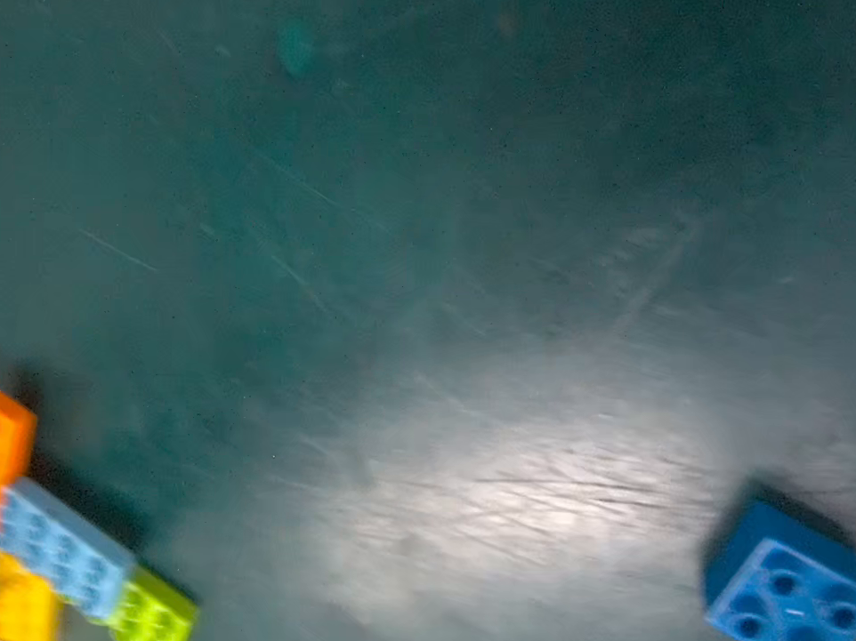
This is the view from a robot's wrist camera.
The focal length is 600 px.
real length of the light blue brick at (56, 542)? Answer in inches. 2.6 inches
